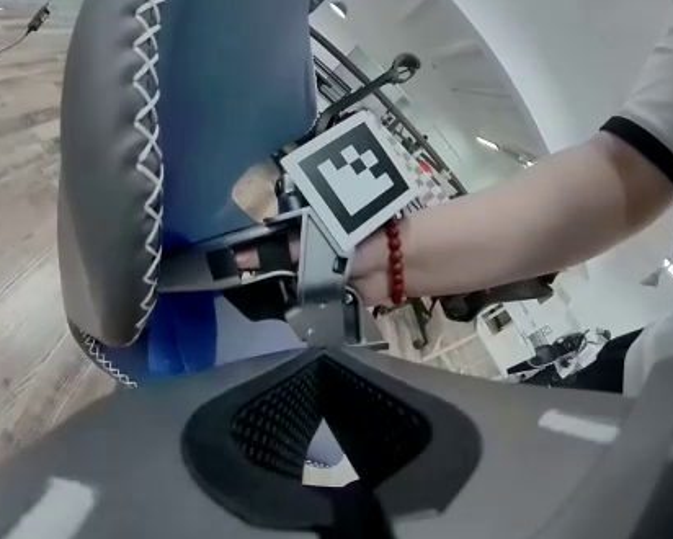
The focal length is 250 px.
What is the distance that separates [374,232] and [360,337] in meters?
0.08

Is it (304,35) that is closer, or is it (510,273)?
(510,273)

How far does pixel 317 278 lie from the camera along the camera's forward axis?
5.76 inches

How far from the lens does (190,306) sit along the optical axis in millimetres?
176

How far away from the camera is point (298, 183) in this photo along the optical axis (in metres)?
0.13

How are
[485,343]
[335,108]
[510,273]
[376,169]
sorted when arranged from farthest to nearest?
[485,343] → [335,108] → [510,273] → [376,169]

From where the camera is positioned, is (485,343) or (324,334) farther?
(485,343)

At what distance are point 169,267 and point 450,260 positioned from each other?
0.629 ft

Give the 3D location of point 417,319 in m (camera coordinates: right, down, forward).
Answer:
(0.641, 0.405, 1.941)

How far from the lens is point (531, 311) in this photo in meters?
1.78

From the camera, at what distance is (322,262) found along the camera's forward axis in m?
0.14

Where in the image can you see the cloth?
[173, 338]

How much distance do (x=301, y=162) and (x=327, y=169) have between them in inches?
0.62

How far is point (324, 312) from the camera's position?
172 millimetres

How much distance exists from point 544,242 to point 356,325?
15.6 cm

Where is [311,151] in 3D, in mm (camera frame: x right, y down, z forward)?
(-15, -69, 132)

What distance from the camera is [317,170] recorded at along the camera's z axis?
134 mm

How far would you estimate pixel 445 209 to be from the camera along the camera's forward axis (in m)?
0.17
